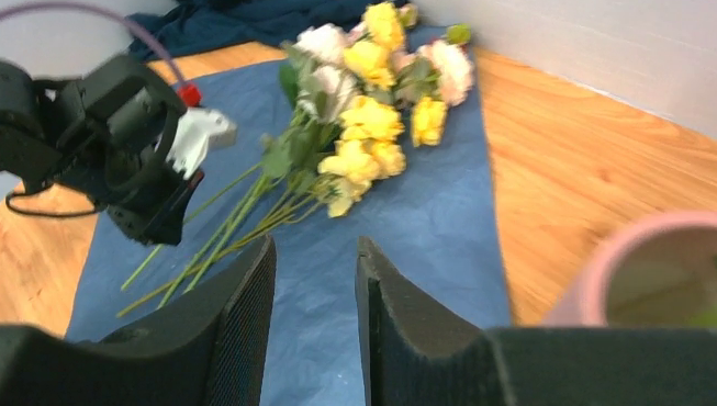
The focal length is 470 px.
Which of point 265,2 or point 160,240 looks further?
point 265,2

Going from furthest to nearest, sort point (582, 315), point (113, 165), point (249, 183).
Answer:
point (249, 183)
point (113, 165)
point (582, 315)

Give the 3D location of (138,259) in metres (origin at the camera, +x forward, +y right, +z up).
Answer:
(0.604, -0.287, -0.074)

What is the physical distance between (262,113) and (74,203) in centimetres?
31.9

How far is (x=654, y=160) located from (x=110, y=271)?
64.9 cm

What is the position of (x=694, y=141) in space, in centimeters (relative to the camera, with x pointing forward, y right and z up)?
(47.8, 33.2, 6.2)

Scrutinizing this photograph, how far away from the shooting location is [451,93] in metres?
0.530

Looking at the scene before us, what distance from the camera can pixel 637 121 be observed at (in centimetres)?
50.2

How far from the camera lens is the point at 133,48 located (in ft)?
2.566

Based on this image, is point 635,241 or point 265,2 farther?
point 265,2

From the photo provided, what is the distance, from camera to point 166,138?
39.8 centimetres

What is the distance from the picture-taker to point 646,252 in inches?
7.88

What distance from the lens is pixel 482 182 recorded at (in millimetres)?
517

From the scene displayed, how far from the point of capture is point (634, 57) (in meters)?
0.460

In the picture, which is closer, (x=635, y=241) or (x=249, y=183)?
(x=635, y=241)

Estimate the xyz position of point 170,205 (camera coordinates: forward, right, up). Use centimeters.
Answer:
(46.4, -18.8, -0.3)

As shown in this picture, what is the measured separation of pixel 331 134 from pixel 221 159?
0.619ft

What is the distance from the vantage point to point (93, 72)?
0.365 metres

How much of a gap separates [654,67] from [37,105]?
53.6cm

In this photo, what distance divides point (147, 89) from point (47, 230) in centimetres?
44.4

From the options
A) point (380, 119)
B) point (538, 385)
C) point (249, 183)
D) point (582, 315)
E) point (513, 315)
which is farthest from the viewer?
point (249, 183)

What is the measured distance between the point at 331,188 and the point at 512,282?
8.41 inches

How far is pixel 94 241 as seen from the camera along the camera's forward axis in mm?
637
